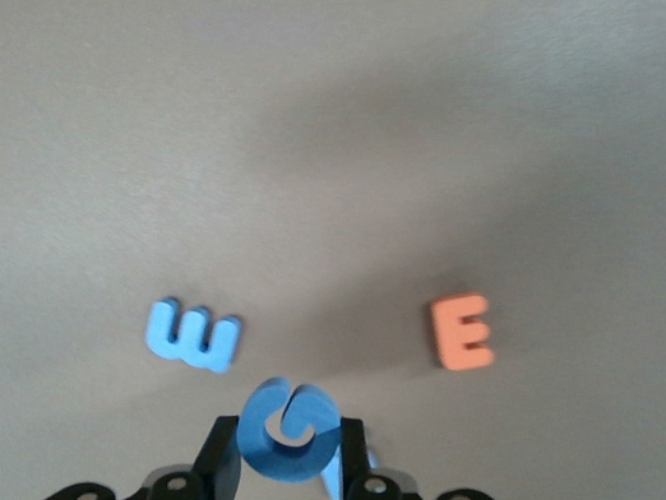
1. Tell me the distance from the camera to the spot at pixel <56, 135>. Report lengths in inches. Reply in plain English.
Seen from the camera, the spot at pixel <56, 135> lies at a depth of 7.8 inches.
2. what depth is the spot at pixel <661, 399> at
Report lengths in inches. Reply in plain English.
The depth at the spot at pixel <661, 399> is 8.7 inches.
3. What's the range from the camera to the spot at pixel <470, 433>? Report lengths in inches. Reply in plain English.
Seen from the camera, the spot at pixel <470, 433> lies at a depth of 8.8 inches.
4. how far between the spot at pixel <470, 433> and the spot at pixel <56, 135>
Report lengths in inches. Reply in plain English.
The spot at pixel <470, 433> and the spot at pixel <56, 135> sit about 8.6 inches from each other.
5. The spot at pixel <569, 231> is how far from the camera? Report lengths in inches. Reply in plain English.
The depth at the spot at pixel <569, 231> is 8.2 inches.
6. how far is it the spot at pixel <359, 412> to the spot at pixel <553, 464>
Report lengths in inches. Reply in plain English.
A straight line from the spot at pixel <359, 412> to the spot at pixel <553, 464> would be 3.7 inches long.
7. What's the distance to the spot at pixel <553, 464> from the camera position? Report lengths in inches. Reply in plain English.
The z-distance from the camera to the spot at pixel <553, 464> is 8.9 inches.
